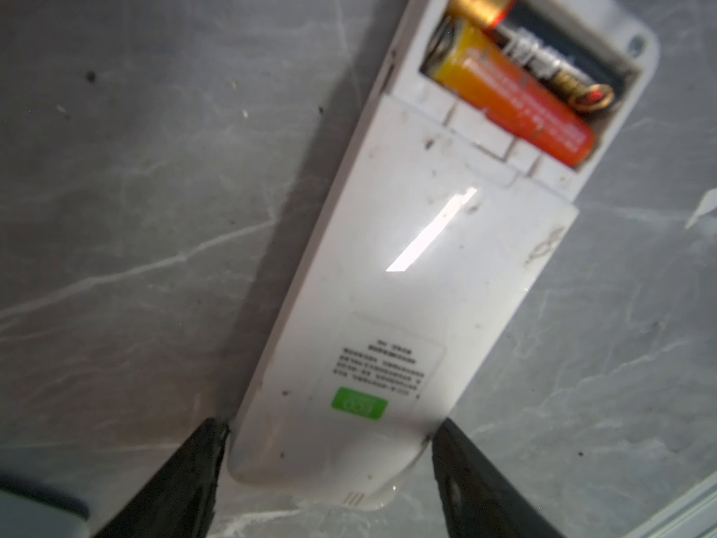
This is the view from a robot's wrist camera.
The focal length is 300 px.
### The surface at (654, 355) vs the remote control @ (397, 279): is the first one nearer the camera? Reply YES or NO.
NO

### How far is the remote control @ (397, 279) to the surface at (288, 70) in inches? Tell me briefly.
Best guess: 2in.

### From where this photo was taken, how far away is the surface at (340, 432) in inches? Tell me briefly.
About 3in from the camera.

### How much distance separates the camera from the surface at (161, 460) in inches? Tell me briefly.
Approximately 4in.

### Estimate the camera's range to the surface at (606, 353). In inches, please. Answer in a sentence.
The surface at (606, 353) sits about 5in away.

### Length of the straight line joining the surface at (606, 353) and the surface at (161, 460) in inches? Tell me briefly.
Roughly 6in in a straight line.

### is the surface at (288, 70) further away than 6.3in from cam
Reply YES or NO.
NO

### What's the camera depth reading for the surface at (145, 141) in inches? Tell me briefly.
Depth: 3in.

